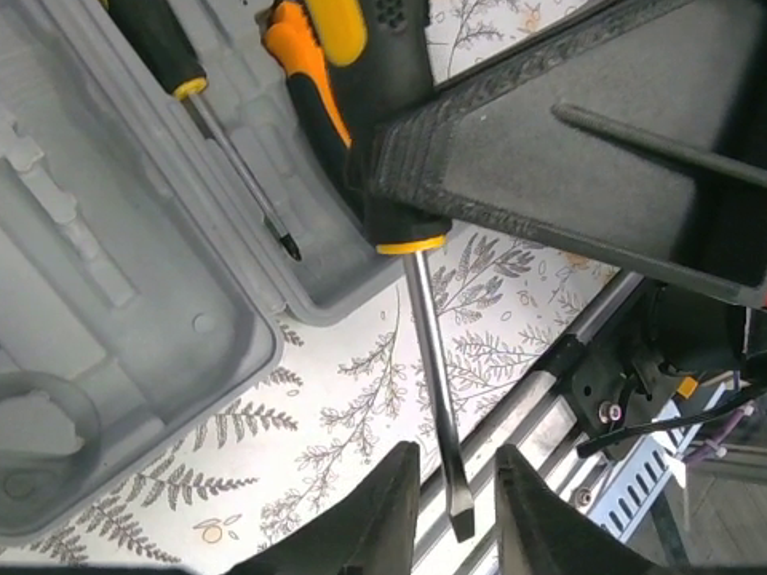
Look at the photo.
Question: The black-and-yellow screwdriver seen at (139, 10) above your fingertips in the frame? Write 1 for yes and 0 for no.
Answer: 1

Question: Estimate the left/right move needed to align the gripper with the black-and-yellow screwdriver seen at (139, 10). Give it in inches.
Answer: 4.4 in left

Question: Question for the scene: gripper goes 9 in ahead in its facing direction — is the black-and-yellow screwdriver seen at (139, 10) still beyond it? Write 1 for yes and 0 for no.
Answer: 0

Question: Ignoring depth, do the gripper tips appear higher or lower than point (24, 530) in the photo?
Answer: higher

